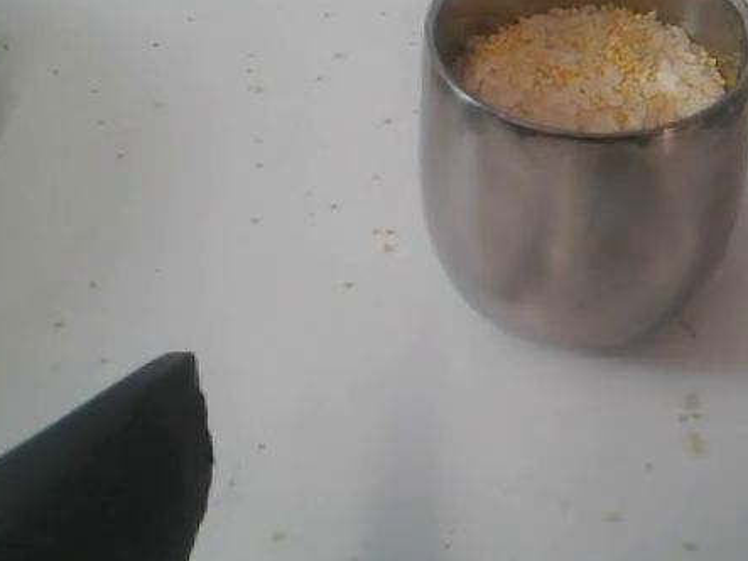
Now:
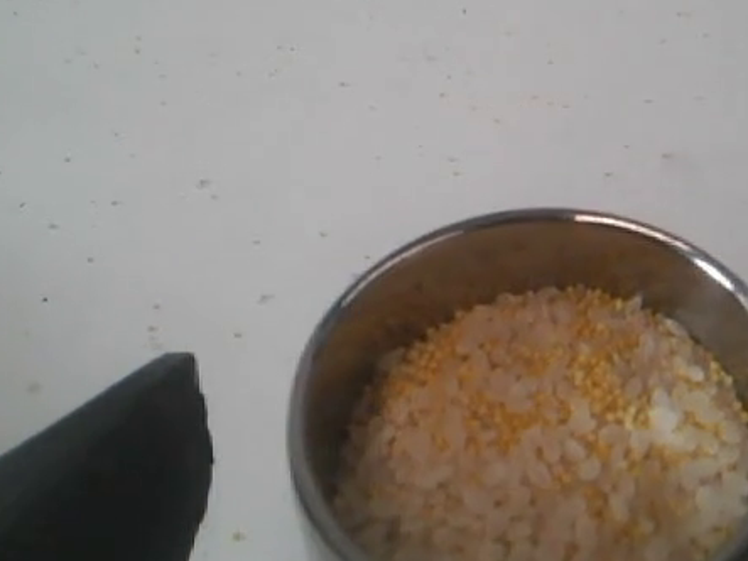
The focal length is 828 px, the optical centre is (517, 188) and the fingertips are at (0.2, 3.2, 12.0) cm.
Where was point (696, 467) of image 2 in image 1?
[686, 104]
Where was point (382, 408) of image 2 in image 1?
[472, 66]
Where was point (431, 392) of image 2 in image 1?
[506, 58]
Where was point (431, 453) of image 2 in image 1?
[509, 88]
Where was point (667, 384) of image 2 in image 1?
[671, 60]
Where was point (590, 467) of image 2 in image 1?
[616, 99]
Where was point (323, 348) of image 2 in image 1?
[440, 8]
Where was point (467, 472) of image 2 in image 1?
[534, 99]
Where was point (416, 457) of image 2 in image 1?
[498, 90]
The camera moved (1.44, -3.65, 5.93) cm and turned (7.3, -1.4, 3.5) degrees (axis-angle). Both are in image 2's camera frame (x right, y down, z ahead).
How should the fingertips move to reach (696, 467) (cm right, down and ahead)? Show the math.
Same point in image 1: (686, 104)
Lens distortion: small
Corrected for the turn = (686, 104) rotated by (-7.3, 1.4, -3.5) degrees = (704, 199)
Disparity in y = 199 - 467 = -268 px
Pixels from centre = 199 - 188 = 11 px
Depth = (focal length * move down - pixels from centre * move ahead) / disparity = (828 * (-3.65) - 11 * 5.93) / (-268) = (-3022.2 - 65.23) / (-268) = -3087.43 / (-268) = 11.5 cm
Right of the camera = (x - centre x) * depth / focal length = (696 - 517) * 11.5 / 828 = 2.5 cm
Down from the camera = (y - centre y) * depth / focal length = (467 - 188) * 11.5 / 828 = 3.9 cm
From the fingertips = (right, down, depth) - fingertips = (2.5, 3.9, 11.5) - (0.2, 3.2, 12.0) = (2.3, 0.7, -0.5) cm
If I closed now, would that point be between the fingertips? maybe
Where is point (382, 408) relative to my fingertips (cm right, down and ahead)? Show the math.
Same point in image 1: (472, 66)
Lens distortion: small
Corrected for the turn = (472, 66) rotated by (-7.3, 1.4, -3.5) degrees = (489, 175)
Disparity in y = 175 - 408 = -233 px
Pixels from centre = 175 - 188 = -13 px
Depth = (focal length * move down - pixels from centre * move ahead) / disparity = (828 * (-3.65) - (-13) * 5.93) / (-233) = (-3022.2 - (-77.09)) / (-233) = -2945.11 / (-233) = 12.6 cm
Right of the camera = (x - centre x) * depth / focal length = (382 - 517) * 12.6 / 828 = -2.1 cm
Down from the camera = (y - centre y) * depth / focal length = (408 - 188) * 12.6 / 828 = 3.3 cm
From the fingertips = (right, down, depth) - fingertips = (-2.1, 3.3, 12.6) - (0.2, 3.2, 12.0) = (-2.3, 0.1, 0.6) cm
If I closed now, would that point be between the fingertips? maybe
